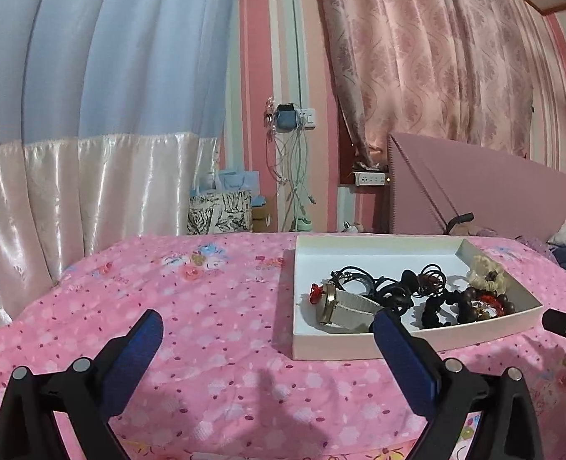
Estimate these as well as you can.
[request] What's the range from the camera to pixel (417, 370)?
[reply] 2.6 in
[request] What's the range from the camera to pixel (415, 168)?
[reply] 40.6 in
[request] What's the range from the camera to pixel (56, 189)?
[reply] 11.5 in
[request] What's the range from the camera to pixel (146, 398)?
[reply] 6.0 in
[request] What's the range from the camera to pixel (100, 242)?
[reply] 17.5 in
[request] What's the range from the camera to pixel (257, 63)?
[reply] 40.0 in
